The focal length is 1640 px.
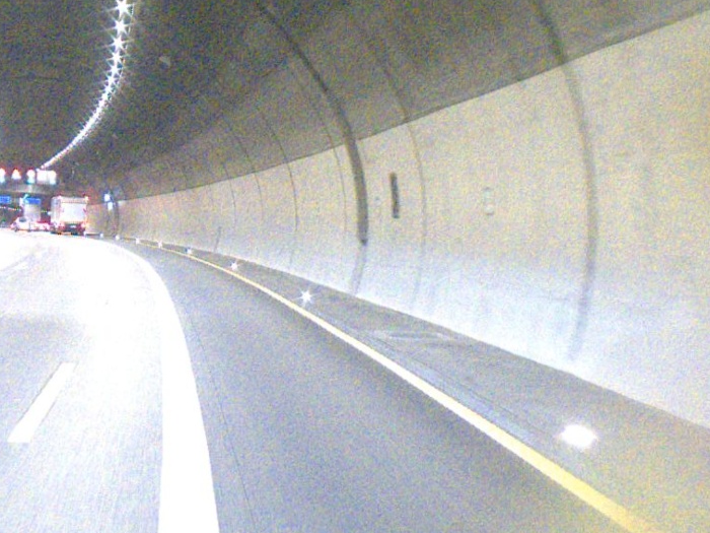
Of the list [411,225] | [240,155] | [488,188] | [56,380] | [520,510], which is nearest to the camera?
[520,510]

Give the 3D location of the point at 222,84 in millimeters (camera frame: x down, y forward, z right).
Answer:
(-5292, 49851, -4046)

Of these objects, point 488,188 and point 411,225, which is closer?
point 488,188

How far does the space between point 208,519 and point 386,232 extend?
2244 cm

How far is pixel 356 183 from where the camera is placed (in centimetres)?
3453

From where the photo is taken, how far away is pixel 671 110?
1395cm

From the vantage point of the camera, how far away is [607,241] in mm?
16307

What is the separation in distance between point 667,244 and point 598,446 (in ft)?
12.8

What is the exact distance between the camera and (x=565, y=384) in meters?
14.8

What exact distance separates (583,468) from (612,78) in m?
5.93

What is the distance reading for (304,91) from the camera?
36.4 metres

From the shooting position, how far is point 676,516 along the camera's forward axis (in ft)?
28.1

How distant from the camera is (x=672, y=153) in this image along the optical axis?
13965 millimetres

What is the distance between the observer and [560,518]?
852 cm

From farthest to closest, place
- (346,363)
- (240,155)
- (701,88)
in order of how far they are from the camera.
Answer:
(240,155)
(346,363)
(701,88)

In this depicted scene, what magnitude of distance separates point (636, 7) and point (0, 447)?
6611mm

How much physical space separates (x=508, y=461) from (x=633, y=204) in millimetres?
5410

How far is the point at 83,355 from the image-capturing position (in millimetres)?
17667

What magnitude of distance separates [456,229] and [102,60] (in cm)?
4543

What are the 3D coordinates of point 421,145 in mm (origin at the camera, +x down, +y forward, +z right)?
(-1851, 26456, 1053)

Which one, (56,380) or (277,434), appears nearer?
(277,434)

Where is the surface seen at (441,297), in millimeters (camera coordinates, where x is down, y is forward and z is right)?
(444, 24407, 1275)
